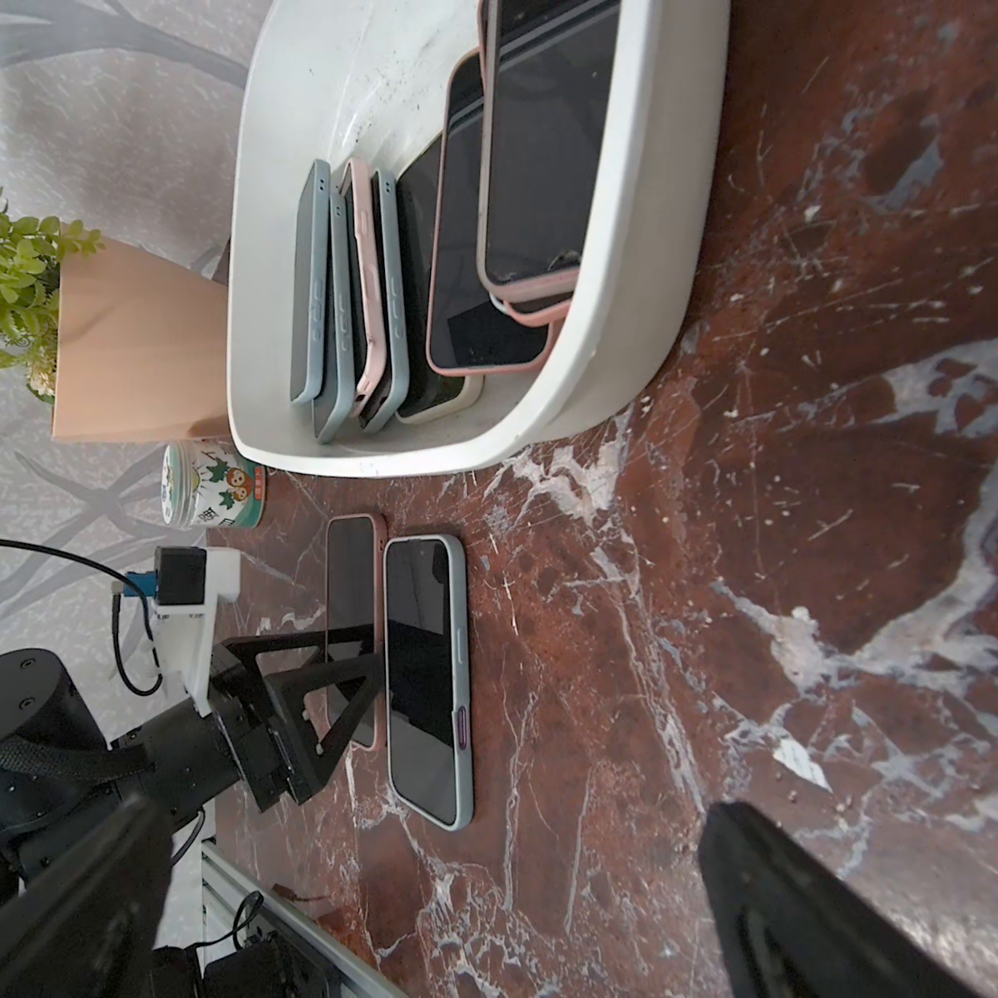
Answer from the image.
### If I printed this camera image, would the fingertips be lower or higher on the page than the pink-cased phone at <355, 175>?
lower

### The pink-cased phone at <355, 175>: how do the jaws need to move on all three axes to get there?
5.4 cm left, 10.2 cm up, 34.8 cm forward

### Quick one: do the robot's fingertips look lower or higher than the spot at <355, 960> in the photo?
higher

